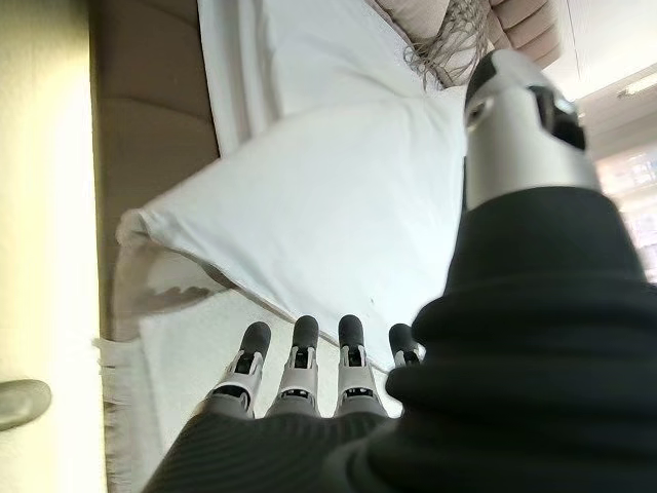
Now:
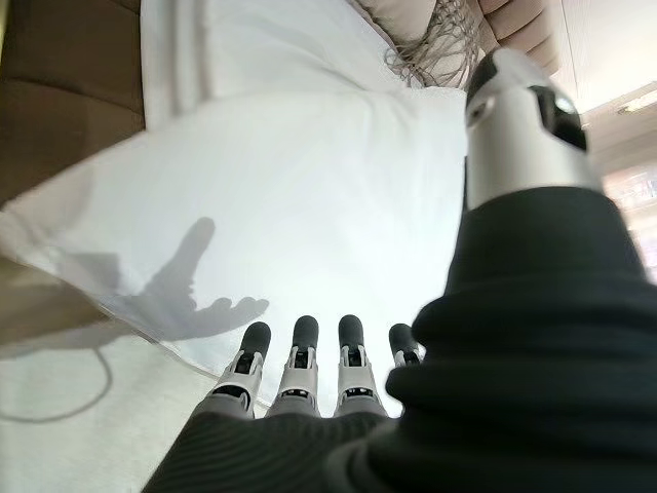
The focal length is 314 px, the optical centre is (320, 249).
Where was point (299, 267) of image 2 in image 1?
[369, 250]
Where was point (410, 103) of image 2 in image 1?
[440, 107]
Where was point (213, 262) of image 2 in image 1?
[308, 247]
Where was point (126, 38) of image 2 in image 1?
[192, 55]
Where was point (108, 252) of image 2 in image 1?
[233, 241]
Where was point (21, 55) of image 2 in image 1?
[115, 76]
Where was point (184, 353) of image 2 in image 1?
[289, 316]
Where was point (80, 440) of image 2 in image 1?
[217, 381]
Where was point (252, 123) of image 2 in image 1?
[323, 135]
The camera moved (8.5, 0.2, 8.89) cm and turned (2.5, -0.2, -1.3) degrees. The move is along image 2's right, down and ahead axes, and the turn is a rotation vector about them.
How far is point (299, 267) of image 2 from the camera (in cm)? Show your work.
Match in image 1: (369, 250)
Lens distortion: small
Without the rotation = (369, 250) rotated by (-2.5, 0.2, 1.3) degrees = (370, 265)
Shift in x = 370 - 299 = 71 px
Pixels from centre = 370 - 320 = 50 px
Depth = (focal length * move right - pixels from centre * move ahead) / shift = (314 * 8.5 - 50 * 8.89) / 71 = (2669 - 444.5) / 71 = 2224.5 / 71 = 31.3 cm
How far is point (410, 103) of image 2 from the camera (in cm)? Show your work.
Match in image 1: (440, 107)
Lens distortion: small
Without the rotation = (440, 107) rotated by (-2.5, 0.2, 1.3) degrees = (442, 126)
Shift in x = 442 - 410 = 32 px
Pixels from centre = 442 - 320 = 122 px
Depth = (focal length * move right - pixels from centre * move ahead) / shift = (314 * 8.5 - 122 * 8.89) / 32 = (2669 - 1084.58) / 32 = 1584.42 / 32 = 49.5 cm
